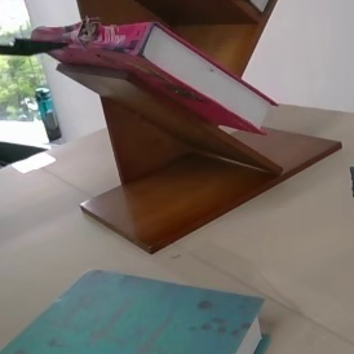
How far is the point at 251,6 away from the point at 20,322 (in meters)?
0.366

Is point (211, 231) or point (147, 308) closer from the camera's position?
point (147, 308)

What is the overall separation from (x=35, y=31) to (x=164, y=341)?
0.939 feet

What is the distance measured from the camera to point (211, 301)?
1.199 feet

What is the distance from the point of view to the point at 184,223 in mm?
523

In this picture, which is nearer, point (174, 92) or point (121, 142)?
point (174, 92)

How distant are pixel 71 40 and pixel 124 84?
74 millimetres

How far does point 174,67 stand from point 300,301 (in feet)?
0.638

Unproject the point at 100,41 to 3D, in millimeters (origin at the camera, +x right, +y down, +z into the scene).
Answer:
(-61, -107, 393)

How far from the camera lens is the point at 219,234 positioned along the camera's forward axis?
501mm

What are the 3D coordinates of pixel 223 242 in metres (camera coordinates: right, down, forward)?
(0.041, 0.060, 0.488)

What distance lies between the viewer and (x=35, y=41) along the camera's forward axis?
1.450ft

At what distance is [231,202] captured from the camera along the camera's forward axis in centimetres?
53.8

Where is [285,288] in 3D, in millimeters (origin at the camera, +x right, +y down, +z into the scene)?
(81, 84, 407)

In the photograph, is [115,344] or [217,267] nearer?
[115,344]

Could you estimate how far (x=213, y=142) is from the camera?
57.4 centimetres

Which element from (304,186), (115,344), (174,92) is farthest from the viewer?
(304,186)

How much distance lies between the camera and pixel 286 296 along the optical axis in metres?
0.399

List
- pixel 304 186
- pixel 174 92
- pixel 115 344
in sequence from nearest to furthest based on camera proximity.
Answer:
pixel 115 344 → pixel 174 92 → pixel 304 186

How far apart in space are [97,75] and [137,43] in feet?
0.398

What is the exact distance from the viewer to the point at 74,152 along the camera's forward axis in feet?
2.730

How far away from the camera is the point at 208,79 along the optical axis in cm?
40.4

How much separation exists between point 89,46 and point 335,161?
1.039ft
